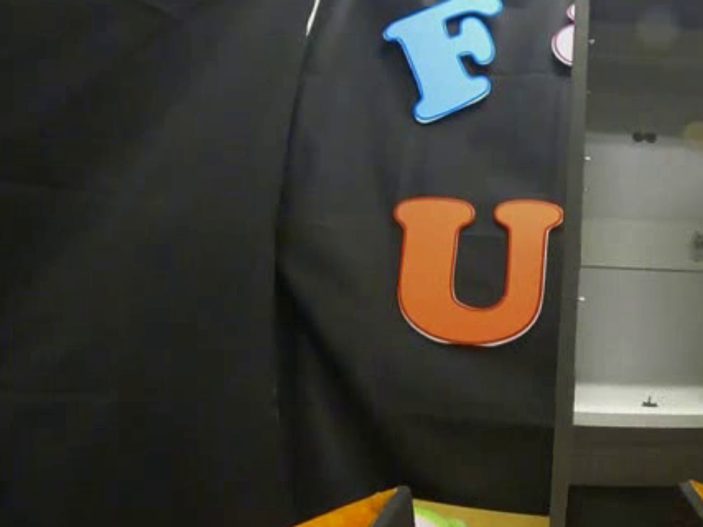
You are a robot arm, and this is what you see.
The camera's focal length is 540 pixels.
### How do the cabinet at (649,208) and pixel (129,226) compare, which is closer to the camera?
the cabinet at (649,208)

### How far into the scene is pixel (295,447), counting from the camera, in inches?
around 40.9 inches

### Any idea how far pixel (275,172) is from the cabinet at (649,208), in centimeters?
around 68.7 centimeters

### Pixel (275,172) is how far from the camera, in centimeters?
around 101.5 centimeters

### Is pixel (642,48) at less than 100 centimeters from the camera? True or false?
true

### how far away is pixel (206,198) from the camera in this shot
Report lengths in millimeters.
around 926 millimeters

